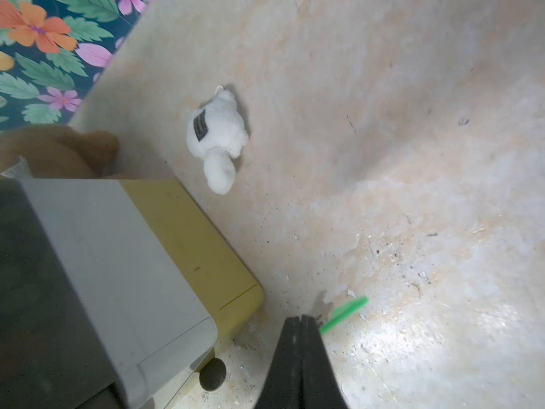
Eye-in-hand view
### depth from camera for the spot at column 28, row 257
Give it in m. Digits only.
0.167

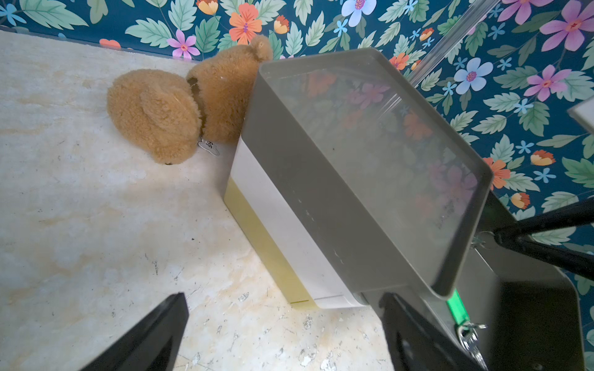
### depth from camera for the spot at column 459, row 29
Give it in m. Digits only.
0.611

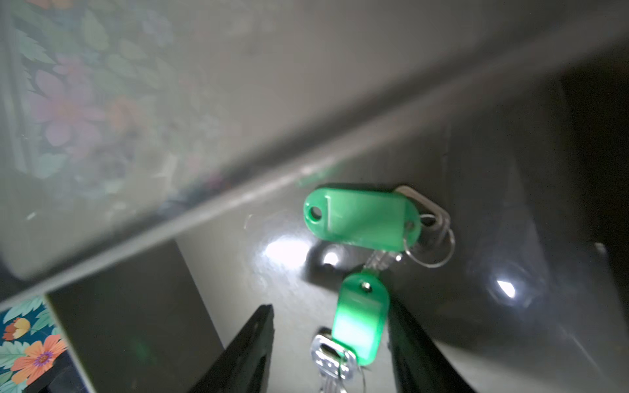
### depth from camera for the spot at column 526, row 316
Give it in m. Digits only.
0.079

